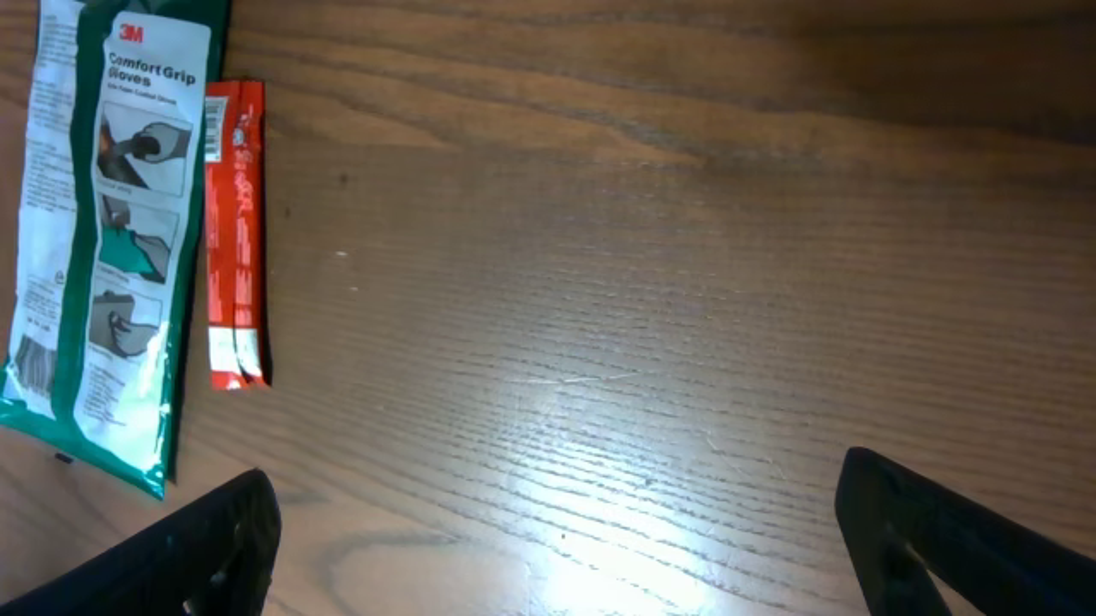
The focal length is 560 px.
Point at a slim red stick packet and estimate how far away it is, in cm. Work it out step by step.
Pixel: (233, 231)
Edge pixels: (233, 81), (238, 389)
Apparent span = √((238 − 233)² + (389 − 81)²) = 308 px
True span ≈ 15.6 cm
Distance = focal length × true span ÷ apparent span = 560 × 15.6 ÷ 308 = 28.4 cm
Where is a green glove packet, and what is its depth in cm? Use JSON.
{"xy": [112, 225], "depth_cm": 29.5}
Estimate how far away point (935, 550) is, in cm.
7.1
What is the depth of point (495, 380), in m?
0.247
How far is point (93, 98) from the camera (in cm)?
29.0
